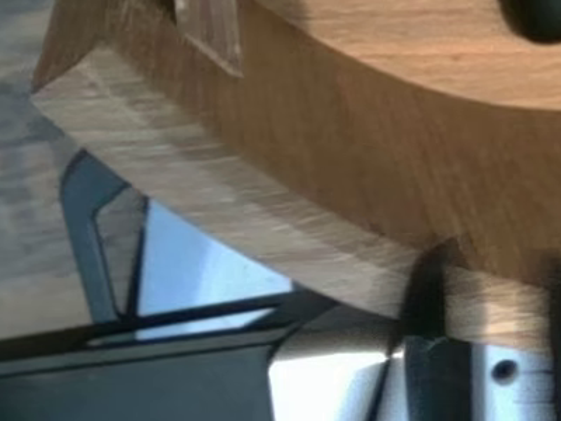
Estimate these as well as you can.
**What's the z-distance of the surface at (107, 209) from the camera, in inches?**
25.2 inches

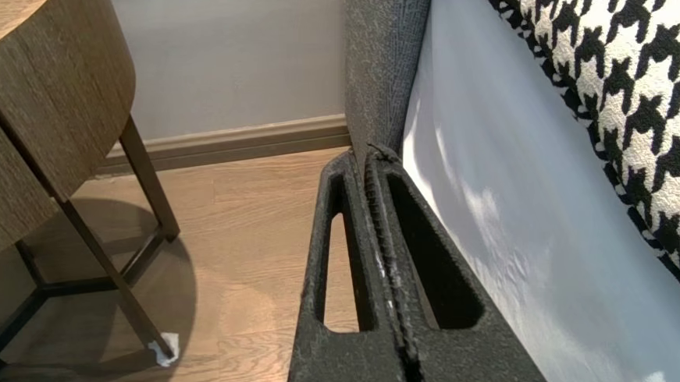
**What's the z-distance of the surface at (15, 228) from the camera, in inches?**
14.9 inches

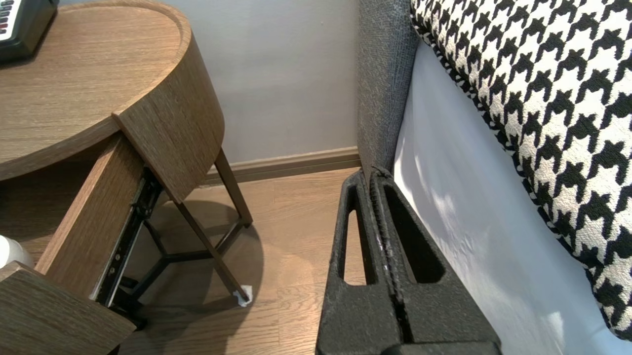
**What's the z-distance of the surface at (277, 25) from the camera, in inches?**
26.2 inches

